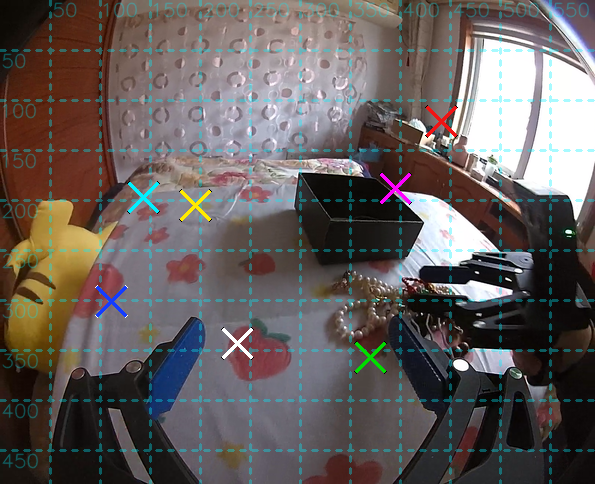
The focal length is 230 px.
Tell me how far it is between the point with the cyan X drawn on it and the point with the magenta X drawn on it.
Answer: 1.861 meters
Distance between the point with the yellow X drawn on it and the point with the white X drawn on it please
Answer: 0.234 meters
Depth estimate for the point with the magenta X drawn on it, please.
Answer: 1.755 meters
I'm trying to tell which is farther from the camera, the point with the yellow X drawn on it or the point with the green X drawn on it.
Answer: The point with the yellow X drawn on it
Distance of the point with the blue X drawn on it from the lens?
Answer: 0.166 meters
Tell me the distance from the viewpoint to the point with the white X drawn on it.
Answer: 0.165 meters
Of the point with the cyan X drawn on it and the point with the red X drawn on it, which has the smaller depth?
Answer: The point with the cyan X drawn on it
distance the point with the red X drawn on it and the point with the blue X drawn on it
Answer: 2.346 meters
